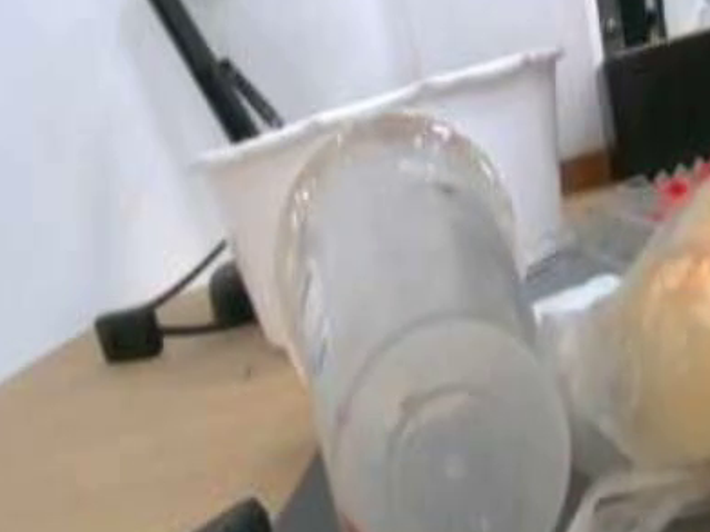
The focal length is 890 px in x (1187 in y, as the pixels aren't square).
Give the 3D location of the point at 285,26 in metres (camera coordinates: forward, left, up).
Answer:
(0.838, 0.052, 0.154)

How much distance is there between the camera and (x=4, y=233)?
36.51 inches

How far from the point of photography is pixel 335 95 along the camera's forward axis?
836 millimetres

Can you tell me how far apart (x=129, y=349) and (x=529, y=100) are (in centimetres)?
31.8

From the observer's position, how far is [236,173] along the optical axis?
18.72 inches

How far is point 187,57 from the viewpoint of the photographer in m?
0.75

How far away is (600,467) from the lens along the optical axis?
207 millimetres

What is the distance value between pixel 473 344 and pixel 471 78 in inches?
10.38

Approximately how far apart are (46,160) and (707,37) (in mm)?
598

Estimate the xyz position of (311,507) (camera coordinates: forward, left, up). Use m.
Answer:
(0.297, 0.013, -0.060)

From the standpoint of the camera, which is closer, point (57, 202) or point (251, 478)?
point (251, 478)

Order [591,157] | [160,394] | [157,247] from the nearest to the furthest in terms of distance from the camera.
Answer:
[160,394]
[591,157]
[157,247]

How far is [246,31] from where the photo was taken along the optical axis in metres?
0.85

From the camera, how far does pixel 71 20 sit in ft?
2.90

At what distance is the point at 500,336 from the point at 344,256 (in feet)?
0.21

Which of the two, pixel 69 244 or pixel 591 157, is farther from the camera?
pixel 69 244

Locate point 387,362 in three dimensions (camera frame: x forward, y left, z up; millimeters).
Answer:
(198, -8, -16)

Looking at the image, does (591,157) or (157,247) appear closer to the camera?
(591,157)

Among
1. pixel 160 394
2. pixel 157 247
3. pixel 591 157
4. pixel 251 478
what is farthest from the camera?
pixel 157 247

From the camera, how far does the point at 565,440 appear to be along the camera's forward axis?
7.89 inches

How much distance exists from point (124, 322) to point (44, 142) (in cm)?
30.6

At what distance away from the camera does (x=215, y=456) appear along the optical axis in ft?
1.28

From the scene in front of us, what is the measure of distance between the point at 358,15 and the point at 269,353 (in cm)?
34.5
